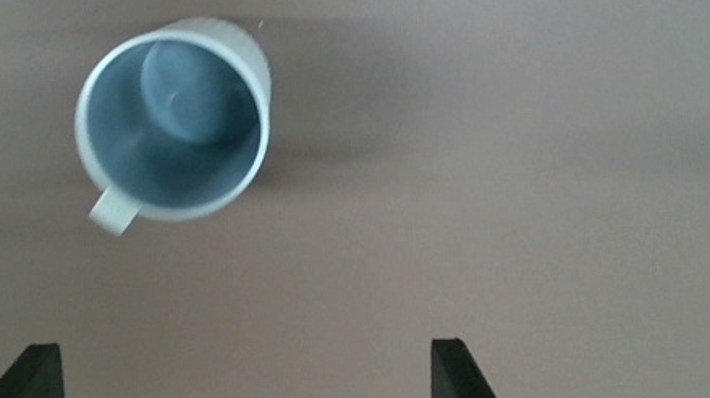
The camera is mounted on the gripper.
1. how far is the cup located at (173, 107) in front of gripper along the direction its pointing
0.212 meters
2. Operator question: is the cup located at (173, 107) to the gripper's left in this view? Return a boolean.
true
